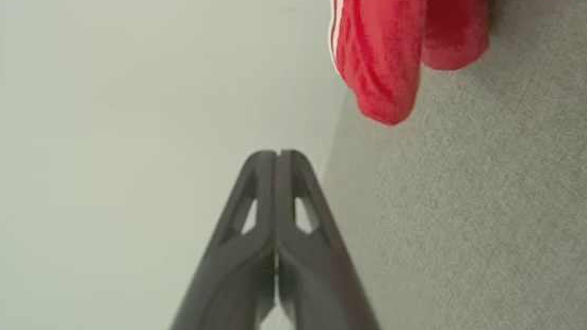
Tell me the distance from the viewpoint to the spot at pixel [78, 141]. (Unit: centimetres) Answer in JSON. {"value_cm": 60.0}
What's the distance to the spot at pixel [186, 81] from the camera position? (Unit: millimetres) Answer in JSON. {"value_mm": 618}
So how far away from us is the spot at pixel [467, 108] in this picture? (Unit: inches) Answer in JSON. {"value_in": 9.4}
